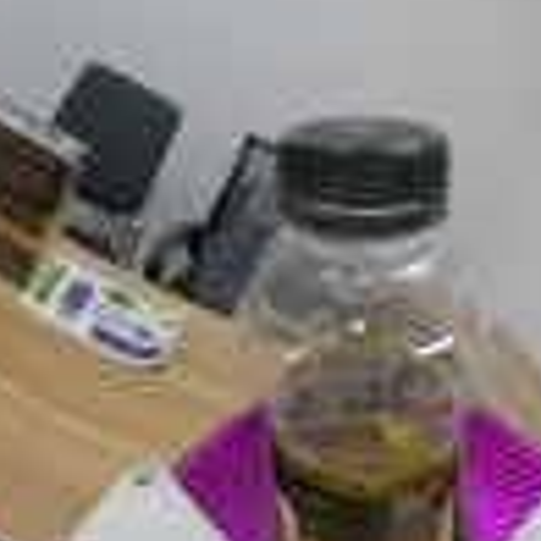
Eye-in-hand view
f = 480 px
which is nearer, the black office chair @ <124, 140> or the surface at <13, 466>
=> surface at <13, 466>
How far away from the viewer does the surface at <129, 427> sit? (Unit: feet)
=> 1.5
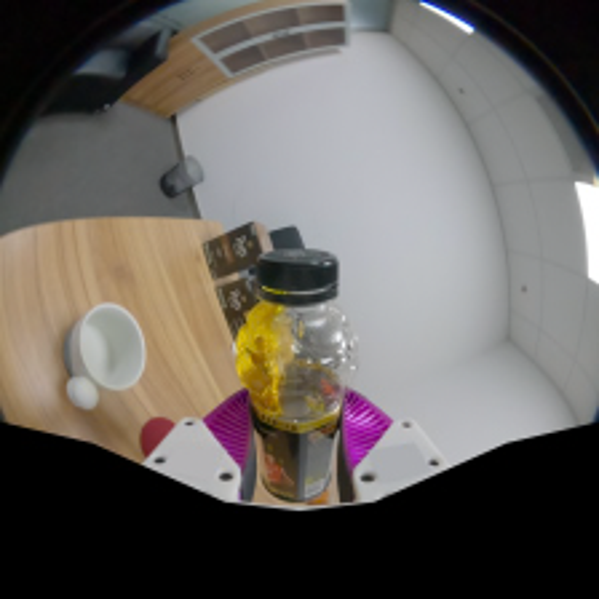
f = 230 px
which is nearer, the small white round cup @ <108, 340> or the pale wooden desk @ <108, 268>
=> small white round cup
How far away from the viewer does the surface at <276, 105> sit? (Unit: feet)
=> 4.7
